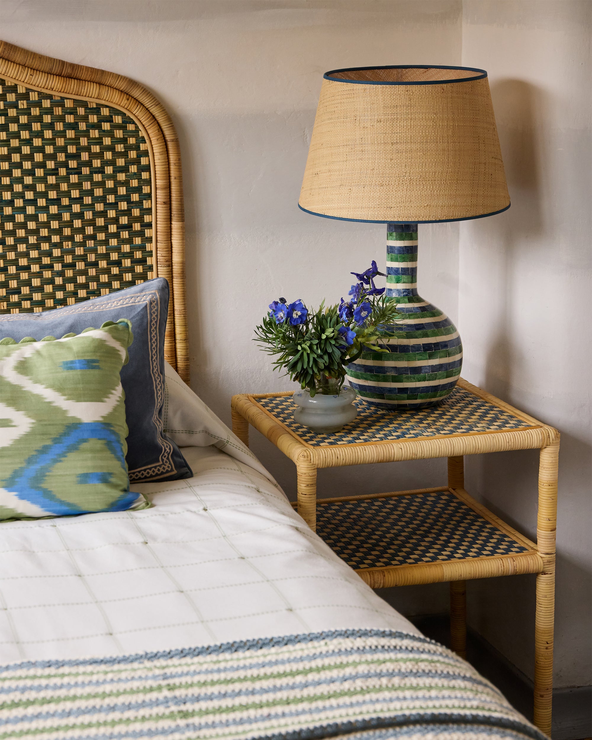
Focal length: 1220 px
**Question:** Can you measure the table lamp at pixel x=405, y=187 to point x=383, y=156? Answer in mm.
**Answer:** 66

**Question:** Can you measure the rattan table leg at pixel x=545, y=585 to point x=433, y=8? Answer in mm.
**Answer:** 1149

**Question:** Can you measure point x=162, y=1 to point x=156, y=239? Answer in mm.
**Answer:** 447

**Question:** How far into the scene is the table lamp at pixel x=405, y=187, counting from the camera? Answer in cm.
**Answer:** 208.7

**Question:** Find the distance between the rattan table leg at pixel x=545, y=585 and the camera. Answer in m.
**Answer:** 2.166

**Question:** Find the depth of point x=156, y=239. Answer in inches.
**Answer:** 93.1

